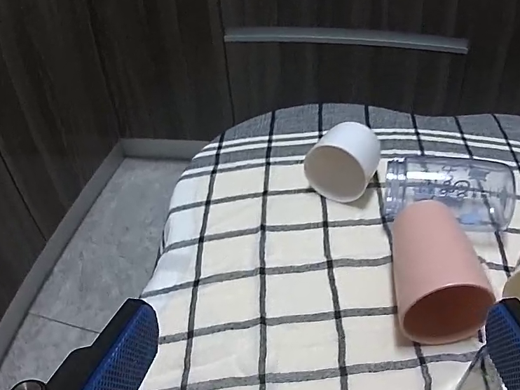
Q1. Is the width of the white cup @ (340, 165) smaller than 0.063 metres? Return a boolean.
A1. False

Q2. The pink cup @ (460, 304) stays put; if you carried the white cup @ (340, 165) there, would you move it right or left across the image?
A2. Right

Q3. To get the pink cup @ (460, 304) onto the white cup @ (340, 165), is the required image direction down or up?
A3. Up

